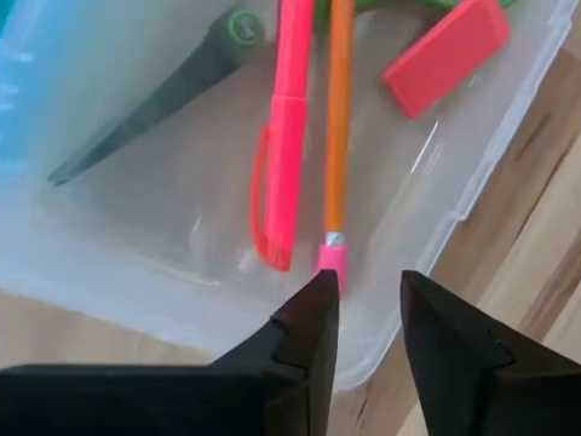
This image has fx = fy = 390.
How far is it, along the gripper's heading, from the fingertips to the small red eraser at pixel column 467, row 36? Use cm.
5.9 cm
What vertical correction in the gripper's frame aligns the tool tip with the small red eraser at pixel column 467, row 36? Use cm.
7.0 cm up
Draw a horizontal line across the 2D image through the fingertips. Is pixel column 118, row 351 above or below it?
Below
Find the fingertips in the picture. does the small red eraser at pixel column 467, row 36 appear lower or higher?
Higher
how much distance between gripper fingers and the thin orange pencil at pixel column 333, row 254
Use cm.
4.1 cm
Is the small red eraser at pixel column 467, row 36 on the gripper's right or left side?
Right
